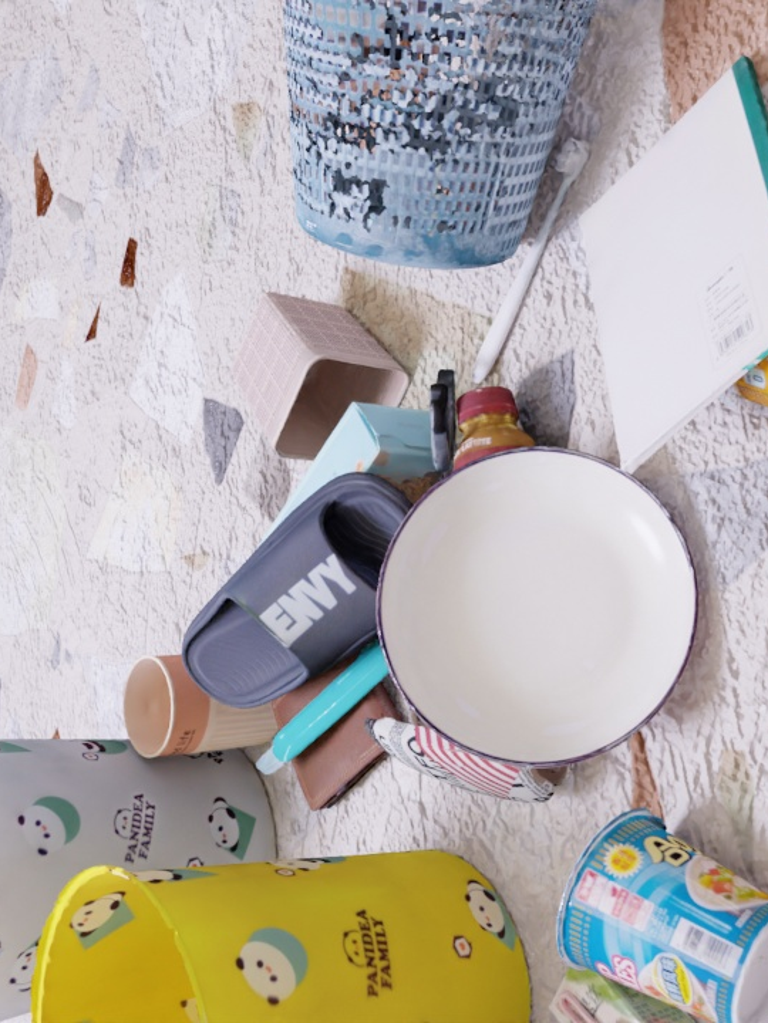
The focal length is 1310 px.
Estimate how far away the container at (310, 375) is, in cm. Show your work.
Edge pixels: (235, 369), (407, 385)
Real span across the line of sight: about 13.2 cm
Apparent span = sqrt((407 - 235)^2 + (385 - 369)^2) = 173 px
Distance = focal length * real span / apparent span = 1310 * 13.2 / 173 = 100.0 cm
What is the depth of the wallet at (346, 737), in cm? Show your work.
Edge pixels: (288, 765), (396, 706)
Real span across the line of sight: about 9.5 cm
Apparent span = sqrt((396 - 288)^2 + (765 - 706)^2) = 123 px
Distance = focal length * real span / apparent span = 1310 * 9.5 / 123 = 101.2 cm
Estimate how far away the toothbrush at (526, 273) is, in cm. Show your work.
Edge pixels: (579, 139), (481, 383)
Real span across the line of sight: about 17.7 cm
Apparent span = sqrt((579 - 481)^2 + (383 - 139)^2) = 263 px
Distance = focal length * real span / apparent span = 1310 * 17.7 / 263 = 88.2 cm
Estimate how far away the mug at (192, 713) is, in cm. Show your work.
Edge pixels: (123, 710), (274, 710)
Real span across the line of sight: about 12.6 cm
Apparent span = 274 - 123 = 151 px
Distance = focal length * real span / apparent span = 1310 * 12.6 / 151 = 109.3 cm
